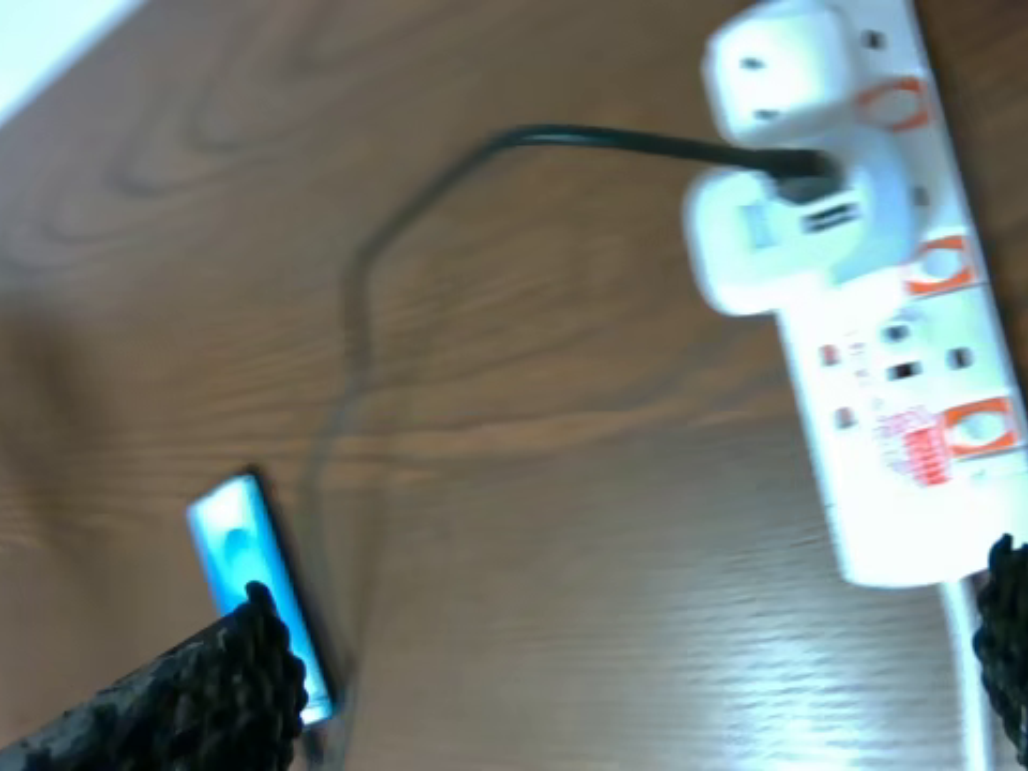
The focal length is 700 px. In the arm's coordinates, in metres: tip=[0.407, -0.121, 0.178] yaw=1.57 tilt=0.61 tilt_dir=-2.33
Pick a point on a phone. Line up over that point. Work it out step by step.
Phone: pixel (236, 532)
Spot straight below the gripper: (831, 474)
Offset right in the image ≈ -0.364 m
Offset up in the image ≈ -0.067 m
Image right, in the arm's axes = (cos(yaw), sin(yaw)) = (cos(1.57), sin(1.57)) = (0.001, 1.000)
Image up, in the arm's axes = (-sin(yaw), cos(yaw)) = (-1.000, 0.001)
Move = offset right × image right + offset up × image up = -0.364 × (0.001, 1.000) + (-0.067) × (-1.000, 0.001) = (0.067, -0.364) m
New position = tip + move = (0.407, -0.121) + (0.067, -0.364) = (0.474, -0.485) m
Distance to move = √(0.067² + (-0.364)²) = 0.370 m
Already lined up (within 0.02 m)? 0.370 ≥ 0.02, so no
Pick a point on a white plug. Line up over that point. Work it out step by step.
White plug: pixel (778, 67)
Spot straight below the gripper: (831, 474)
Offset right in the image ≈ -0.016 m
Offset up in the image ≈ 0.140 m
Image right, in the arm's axes = (cos(yaw), sin(yaw)) = (cos(1.57), sin(1.57)) = (0.001, 1.000)
Image up, in the arm's axes = (-sin(yaw), cos(yaw)) = (-1.000, 0.001)
Move = offset right × image right + offset up × image up = -0.016 × (0.001, 1.000) + 0.140 × (-1.000, 0.001) = (-0.140, -0.016) m
New position = tip + move = (0.407, -0.121) + (-0.140, -0.016) = (0.267, -0.137) m
Distance to move = √((-0.140)² + (-0.016)²) = 0.141 m
Already lined up (within 0.02 m)? 0.141 ≥ 0.02, so no
